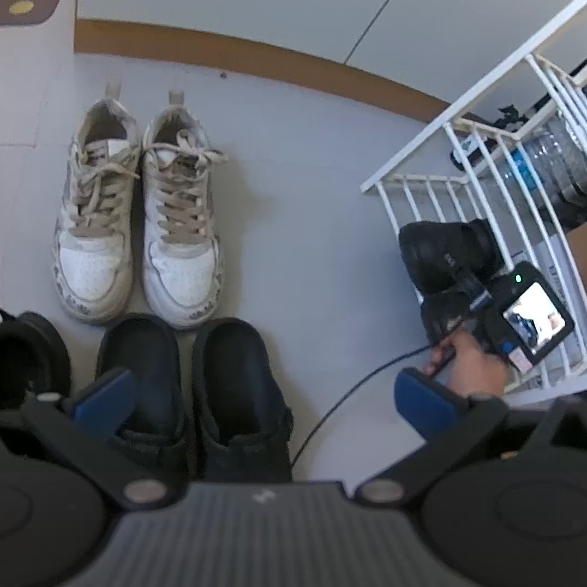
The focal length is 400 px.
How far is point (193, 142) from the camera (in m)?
0.48
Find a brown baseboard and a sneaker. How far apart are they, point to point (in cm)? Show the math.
Brown baseboard: at (138, 40), depth ≈ 59.4 cm
Sneaker: at (180, 242), depth ≈ 46.6 cm
Difference across the image ≈ 39.0 cm
Depth difference = 59.4 − 46.6 = 12.8 cm
Total distance = √(difference across the image² + depth difference²) = √(39.0² + 12.8²) = 41.0 cm
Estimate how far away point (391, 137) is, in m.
0.78
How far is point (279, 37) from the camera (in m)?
0.61
